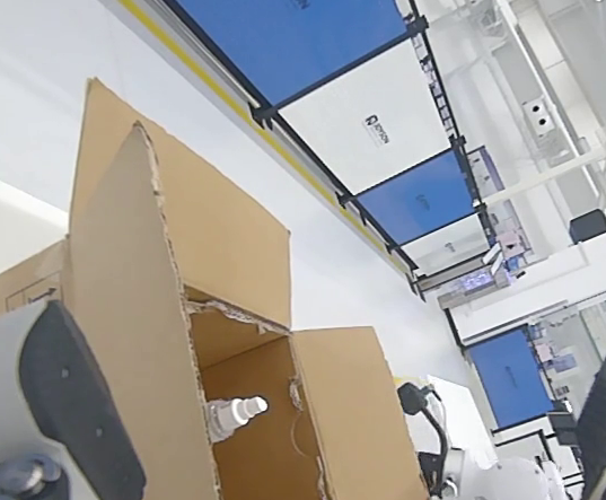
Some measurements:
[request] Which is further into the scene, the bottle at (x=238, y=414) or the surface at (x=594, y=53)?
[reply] The surface at (x=594, y=53)
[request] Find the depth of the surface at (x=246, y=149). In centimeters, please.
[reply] 314.7 cm
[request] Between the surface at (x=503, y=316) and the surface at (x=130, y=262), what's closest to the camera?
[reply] The surface at (x=130, y=262)
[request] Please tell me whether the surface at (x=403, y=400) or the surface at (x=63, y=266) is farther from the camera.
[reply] The surface at (x=403, y=400)
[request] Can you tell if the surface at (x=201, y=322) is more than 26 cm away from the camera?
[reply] Yes
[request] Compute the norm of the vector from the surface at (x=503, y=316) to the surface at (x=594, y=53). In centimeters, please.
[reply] 473.4 cm
